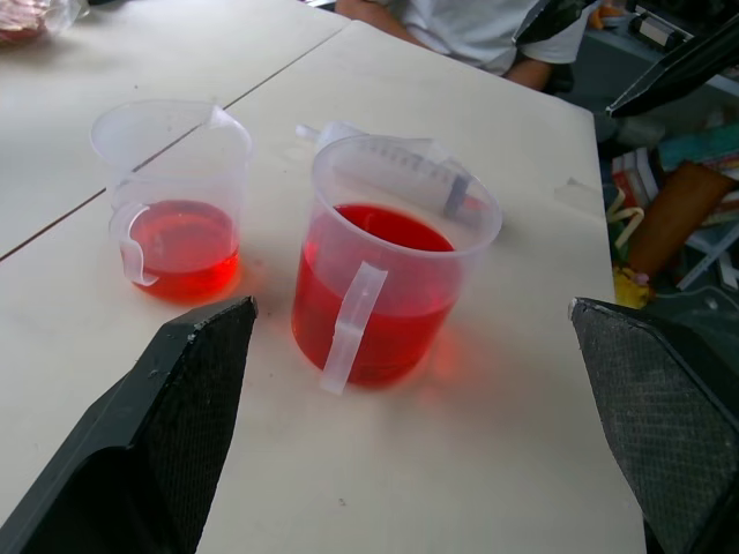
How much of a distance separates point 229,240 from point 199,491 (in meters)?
0.201

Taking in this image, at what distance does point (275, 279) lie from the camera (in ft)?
0.943

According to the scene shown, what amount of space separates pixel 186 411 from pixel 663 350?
7.3 centimetres

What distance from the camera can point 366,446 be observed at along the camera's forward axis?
0.746 feet

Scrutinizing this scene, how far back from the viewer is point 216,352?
3.09 inches

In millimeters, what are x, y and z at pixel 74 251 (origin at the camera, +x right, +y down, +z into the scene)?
(-174, -17, 265)

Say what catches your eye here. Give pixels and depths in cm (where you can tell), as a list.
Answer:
- smaller cup [174,195]
- syringe [404,161]: 25.4 cm

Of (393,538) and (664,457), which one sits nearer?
(664,457)

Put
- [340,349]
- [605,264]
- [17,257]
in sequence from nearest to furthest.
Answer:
1. [340,349]
2. [17,257]
3. [605,264]

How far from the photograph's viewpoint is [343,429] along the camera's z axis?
23.0 cm

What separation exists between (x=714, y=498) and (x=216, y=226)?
0.230 m

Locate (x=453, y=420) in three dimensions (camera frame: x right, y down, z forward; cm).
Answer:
(4.5, 7.7, 25.0)

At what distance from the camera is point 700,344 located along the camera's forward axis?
0.227ft

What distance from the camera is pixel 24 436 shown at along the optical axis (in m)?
0.192

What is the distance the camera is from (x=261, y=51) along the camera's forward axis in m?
0.522

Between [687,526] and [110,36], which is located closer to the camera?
[687,526]

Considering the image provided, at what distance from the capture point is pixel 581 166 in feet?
1.691
